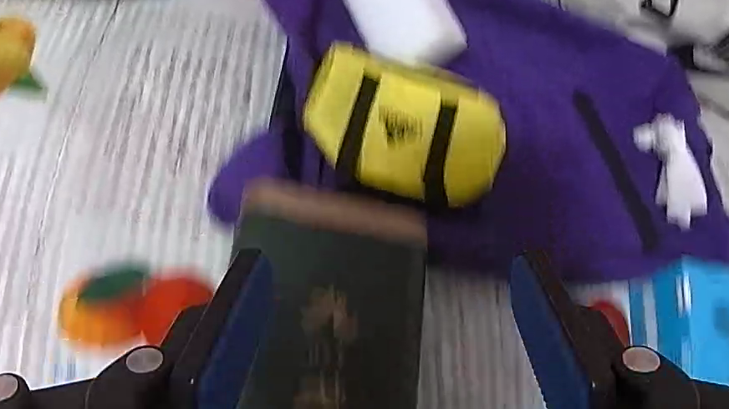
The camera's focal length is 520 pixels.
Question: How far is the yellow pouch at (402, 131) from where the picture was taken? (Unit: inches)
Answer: Estimated at 11.1 in.

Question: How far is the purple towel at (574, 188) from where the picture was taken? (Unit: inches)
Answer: Estimated at 13.2 in.

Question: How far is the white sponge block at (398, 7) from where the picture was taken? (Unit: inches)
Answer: Estimated at 12.2 in.

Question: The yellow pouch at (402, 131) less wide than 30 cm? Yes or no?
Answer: Yes.

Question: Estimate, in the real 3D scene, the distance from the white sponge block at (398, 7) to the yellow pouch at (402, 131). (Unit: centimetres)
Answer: About 8.1 cm.

